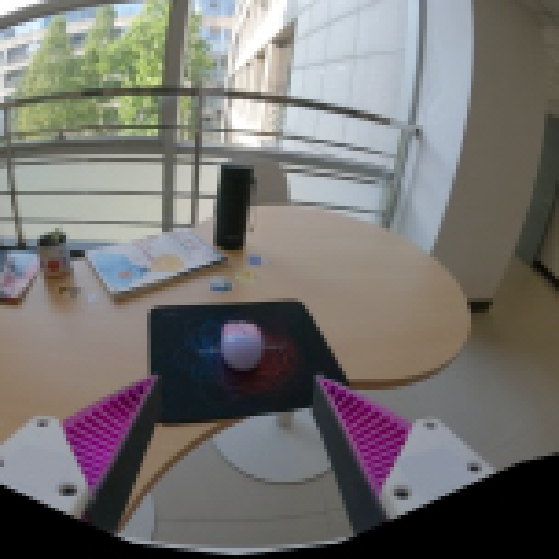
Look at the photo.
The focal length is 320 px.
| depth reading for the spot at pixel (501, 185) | 161 cm. |
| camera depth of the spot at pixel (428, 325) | 65 cm. |
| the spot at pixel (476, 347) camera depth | 180 cm. |
